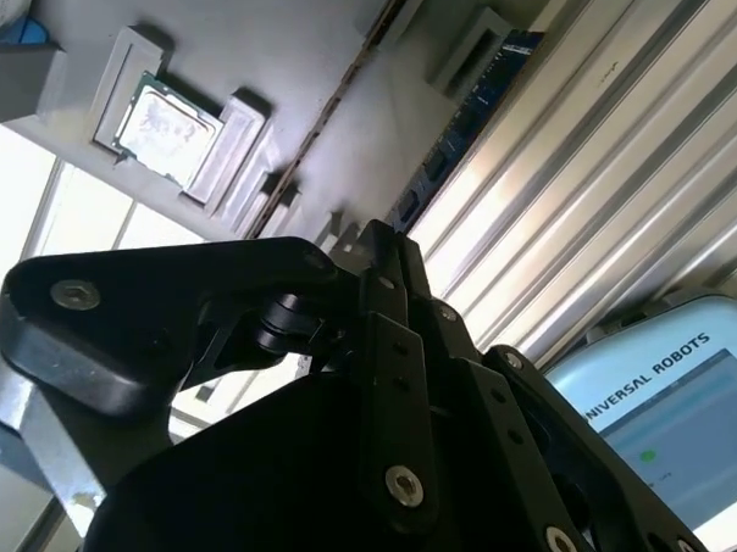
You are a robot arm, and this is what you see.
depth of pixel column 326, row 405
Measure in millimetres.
80 mm
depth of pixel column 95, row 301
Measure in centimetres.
7.4 cm
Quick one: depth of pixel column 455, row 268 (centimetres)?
25.9 cm
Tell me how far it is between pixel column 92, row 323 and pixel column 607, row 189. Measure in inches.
9.3 in
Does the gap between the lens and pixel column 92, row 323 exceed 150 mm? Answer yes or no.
no
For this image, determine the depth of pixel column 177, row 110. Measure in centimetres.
20.2 cm
